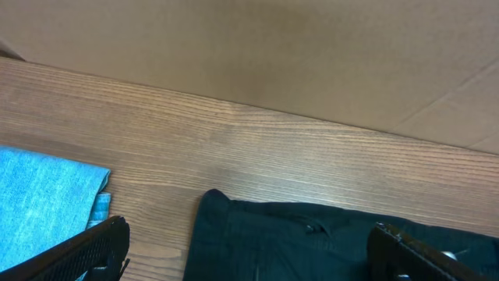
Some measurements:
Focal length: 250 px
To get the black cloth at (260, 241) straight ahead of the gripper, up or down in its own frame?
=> down
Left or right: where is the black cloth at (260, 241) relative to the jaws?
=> right
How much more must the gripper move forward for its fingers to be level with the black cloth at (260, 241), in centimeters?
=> 19.4 cm
